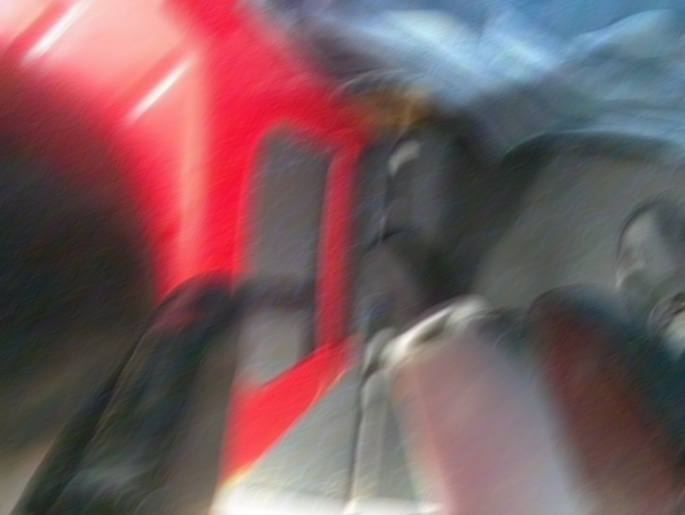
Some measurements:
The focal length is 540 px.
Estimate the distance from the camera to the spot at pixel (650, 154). Around 63.1 centimeters
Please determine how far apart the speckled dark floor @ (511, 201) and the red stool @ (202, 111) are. Around 50.9 centimeters
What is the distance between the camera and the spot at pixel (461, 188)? Around 66.2 centimeters
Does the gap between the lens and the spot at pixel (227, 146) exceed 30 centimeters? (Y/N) N
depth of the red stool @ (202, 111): Around 22.5 centimeters
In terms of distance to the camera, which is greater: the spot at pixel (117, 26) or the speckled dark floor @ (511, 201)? The speckled dark floor @ (511, 201)
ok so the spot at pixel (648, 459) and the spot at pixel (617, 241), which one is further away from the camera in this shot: The spot at pixel (617, 241)
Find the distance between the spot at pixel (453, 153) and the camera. Around 65.5 centimeters
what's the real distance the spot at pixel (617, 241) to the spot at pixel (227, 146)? Around 56.5 centimeters
